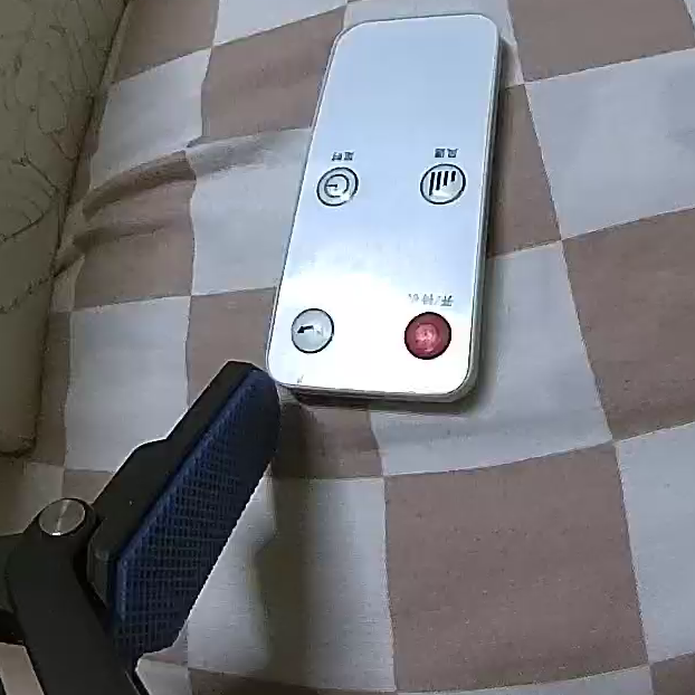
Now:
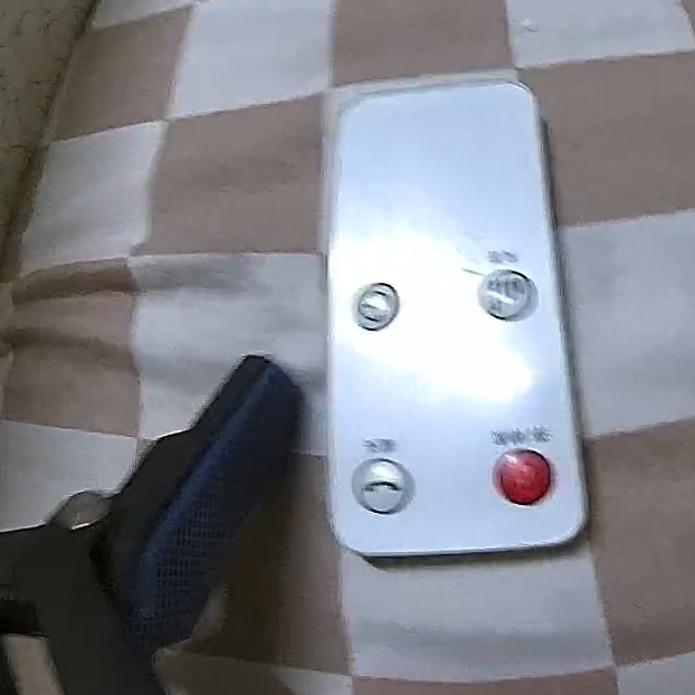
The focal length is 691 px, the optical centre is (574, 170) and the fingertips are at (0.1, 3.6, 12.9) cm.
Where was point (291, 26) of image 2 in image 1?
out of view
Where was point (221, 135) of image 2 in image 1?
[259, 49]
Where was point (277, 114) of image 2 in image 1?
[305, 27]
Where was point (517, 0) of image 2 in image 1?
out of view
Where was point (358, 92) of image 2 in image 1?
[365, 9]
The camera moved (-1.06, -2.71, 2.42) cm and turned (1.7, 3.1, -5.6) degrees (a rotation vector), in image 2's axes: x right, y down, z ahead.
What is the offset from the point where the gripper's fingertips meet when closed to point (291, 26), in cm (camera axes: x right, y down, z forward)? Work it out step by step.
Same point in image 1: out of view, so can't triangulate
Depth by eye ≈ 15.4 cm
Right of the camera ≈ -6.8 cm
Down from the camera ≈ -3.5 cm
From the fingertips = (right, down, depth) - fingertips = (-6.8, -3.5, 15.4) - (0.1, 3.6, 12.9) = (-6.9, -7.1, 2.5) cm
Between the fingers? no
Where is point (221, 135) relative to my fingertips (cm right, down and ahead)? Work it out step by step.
Same point in image 1: (259, 49)
Lens distortion: too large to triangulate
Depth by eye ≈ 13.7 cm
Right of the camera ≈ -7.7 cm
Down from the camera ≈ -0.8 cm
From the fingertips = (right, down, depth) - fingertips = (-7.7, -0.8, 13.7) - (0.1, 3.6, 12.9) = (-7.8, -4.4, 0.8) cm
Between the fingers? no
